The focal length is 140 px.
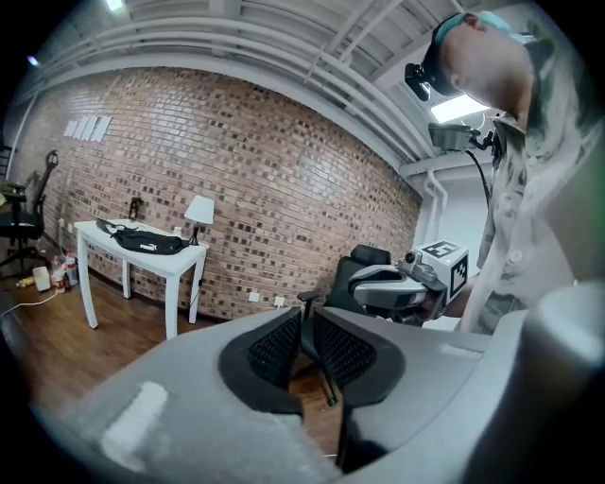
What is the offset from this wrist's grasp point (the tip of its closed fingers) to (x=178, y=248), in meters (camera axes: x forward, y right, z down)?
(0.573, -0.751, -0.001)

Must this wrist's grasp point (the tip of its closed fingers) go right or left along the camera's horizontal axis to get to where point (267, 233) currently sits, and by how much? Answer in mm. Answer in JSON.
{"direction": "left", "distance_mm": 327}

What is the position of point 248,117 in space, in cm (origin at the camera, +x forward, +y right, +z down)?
(101.7, -50.9, -110.9)

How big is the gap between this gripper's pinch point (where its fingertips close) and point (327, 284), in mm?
1505

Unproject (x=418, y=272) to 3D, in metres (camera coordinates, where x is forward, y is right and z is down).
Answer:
(0.174, 0.167, 0.049)

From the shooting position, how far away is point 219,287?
113.5 centimetres

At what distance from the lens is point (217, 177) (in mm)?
1023

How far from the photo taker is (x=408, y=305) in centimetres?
14.7

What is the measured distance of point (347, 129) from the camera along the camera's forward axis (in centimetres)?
134.3

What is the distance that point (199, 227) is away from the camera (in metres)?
1.026

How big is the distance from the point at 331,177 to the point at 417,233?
72.06 inches

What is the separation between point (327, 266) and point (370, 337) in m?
1.474

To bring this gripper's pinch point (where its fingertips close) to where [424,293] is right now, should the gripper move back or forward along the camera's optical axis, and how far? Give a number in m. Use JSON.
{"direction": "forward", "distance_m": 0.035}

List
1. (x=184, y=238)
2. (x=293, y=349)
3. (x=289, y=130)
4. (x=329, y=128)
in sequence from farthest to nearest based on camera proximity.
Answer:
(x=329, y=128), (x=289, y=130), (x=184, y=238), (x=293, y=349)

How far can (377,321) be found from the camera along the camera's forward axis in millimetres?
73

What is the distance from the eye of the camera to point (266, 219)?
3.984 feet

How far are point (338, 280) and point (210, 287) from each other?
3.670ft

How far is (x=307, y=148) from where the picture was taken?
125.4 cm

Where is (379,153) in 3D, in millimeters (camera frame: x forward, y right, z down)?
(1546, 967, -1101)

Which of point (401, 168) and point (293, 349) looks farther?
point (401, 168)

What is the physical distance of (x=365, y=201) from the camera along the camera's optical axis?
1577mm

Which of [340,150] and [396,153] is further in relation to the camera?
[396,153]

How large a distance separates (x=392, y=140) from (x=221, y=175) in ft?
6.369

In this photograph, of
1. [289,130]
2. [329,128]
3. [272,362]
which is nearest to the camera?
[272,362]

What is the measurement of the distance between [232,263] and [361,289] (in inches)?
48.07

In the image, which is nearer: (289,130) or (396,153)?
(289,130)

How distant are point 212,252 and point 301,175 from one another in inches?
41.41
